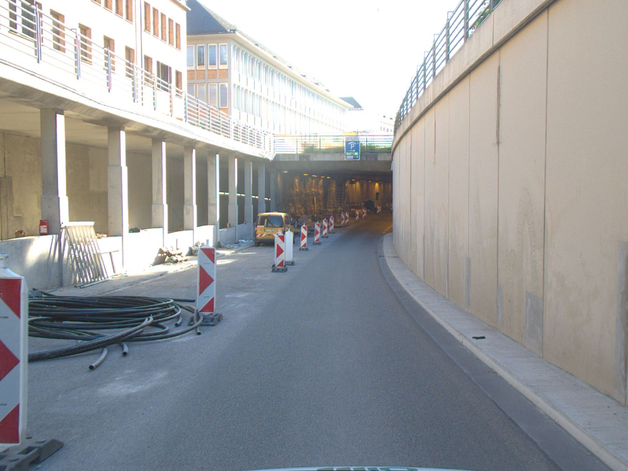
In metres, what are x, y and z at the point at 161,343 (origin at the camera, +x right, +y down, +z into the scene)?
(-2.01, 1.36, 8.43)

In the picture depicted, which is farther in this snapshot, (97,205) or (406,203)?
(97,205)

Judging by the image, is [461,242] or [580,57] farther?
[461,242]

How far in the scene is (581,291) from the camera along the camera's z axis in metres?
6.24

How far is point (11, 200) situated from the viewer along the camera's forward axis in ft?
71.8

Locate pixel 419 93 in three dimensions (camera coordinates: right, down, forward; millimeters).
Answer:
(3254, -4164, 19332)

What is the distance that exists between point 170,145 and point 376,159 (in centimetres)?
1942

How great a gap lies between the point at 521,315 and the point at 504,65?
3.37 metres

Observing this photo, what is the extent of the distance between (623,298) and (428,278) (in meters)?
11.5

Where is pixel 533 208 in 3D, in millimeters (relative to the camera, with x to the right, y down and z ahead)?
(2655, -314, 7575)

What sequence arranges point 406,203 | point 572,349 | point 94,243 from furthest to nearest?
point 406,203 → point 94,243 → point 572,349

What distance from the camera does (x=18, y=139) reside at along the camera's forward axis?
22299mm

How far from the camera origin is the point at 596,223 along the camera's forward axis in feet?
19.3

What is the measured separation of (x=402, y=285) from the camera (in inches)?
675

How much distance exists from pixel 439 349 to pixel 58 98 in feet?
33.9

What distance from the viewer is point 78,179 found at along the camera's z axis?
27.0 metres

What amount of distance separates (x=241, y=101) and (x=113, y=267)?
175 feet

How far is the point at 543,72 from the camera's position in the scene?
285 inches

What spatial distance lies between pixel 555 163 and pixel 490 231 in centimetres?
295

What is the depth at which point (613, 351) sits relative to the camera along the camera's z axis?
18.2 feet

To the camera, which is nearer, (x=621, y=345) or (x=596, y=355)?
(x=621, y=345)

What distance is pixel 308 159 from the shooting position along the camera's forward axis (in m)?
45.5

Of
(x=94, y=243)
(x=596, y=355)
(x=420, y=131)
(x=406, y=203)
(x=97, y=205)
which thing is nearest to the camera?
(x=596, y=355)
